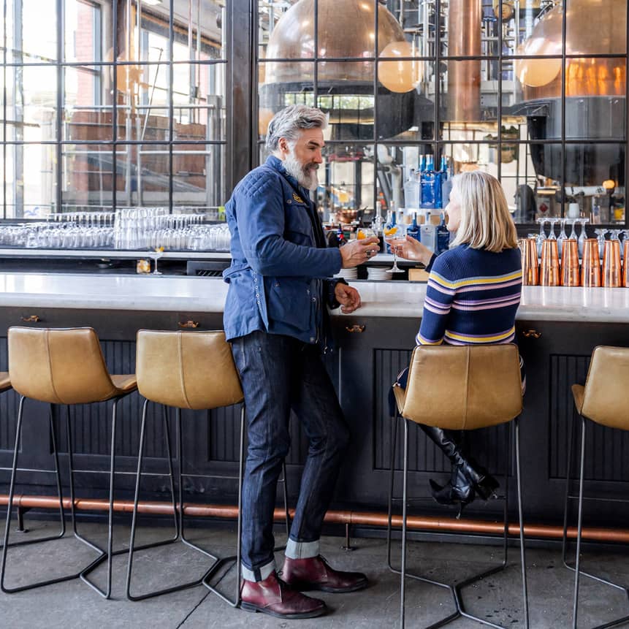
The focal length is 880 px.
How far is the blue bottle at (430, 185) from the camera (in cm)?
559.8
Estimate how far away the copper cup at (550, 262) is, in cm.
431.6
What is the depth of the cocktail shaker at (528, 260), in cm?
434.0
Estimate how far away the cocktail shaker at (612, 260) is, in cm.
421.9
